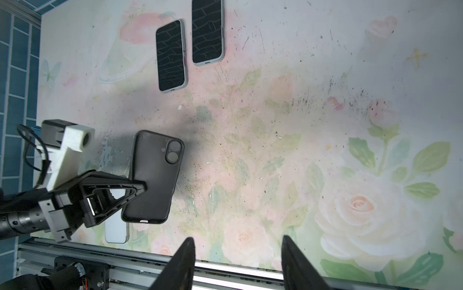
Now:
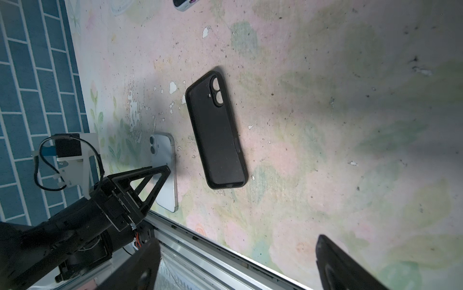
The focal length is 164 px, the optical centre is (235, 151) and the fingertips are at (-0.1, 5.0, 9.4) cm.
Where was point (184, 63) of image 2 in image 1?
[162, 122]
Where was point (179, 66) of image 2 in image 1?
[158, 123]
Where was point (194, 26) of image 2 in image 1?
[172, 102]
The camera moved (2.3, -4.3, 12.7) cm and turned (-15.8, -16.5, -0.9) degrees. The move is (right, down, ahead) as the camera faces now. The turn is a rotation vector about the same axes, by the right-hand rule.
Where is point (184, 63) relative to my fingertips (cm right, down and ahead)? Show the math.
Match in image 1: (162, 122)
Lens distortion: small
Without the rotation = (162, 122) rotated by (15.8, 16.5, 0.9) degrees = (211, 75)
Disparity in x = 211 − 184 = 27 px
Pixels from centre = 211 − 235 = -24 px
Depth = (focal length × move right − pixels from centre × move ahead) ÷ disparity = (164 × 2.3 − (-24) × 12.7) ÷ 27 = (377.2 − (-304.8)) ÷ 27 = 682 ÷ 27 = 25.3 cm
Right of the camera ≈ -7.8 cm
Down from the camera ≈ -12.8 cm
Offset = (right, down, depth) − fingertips = (-7.8, -12.8, 25.3) − (-0.1, 5.0, 9.4) = (-7.7, -17.8, 15.9) cm
Between the fingers? no
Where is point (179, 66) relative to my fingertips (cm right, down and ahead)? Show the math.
Match in image 1: (158, 123)
Lens distortion: small
Without the rotation = (158, 123) rotated by (15.8, 16.5, 0.9) degrees = (207, 77)
Disparity in x = 207 − 179 = 28 px
Pixels from centre = 207 − 235 = -28 px
Depth = (focal length × move right − pixels from centre × move ahead) ÷ disparity = (164 × 2.3 − (-28) × 12.7) ÷ 28 = (377.2 − (-355.6)) ÷ 28 = 732.8 ÷ 28 = 26.2 cm
Right of the camera ≈ -8.9 cm
Down from the camera ≈ -12.9 cm
Offset = (right, down, depth) − fingertips = (-8.9, -12.9, 26.2) − (-0.1, 5.0, 9.4) = (-8.8, -17.9, 16.8) cm
Between the fingers? no
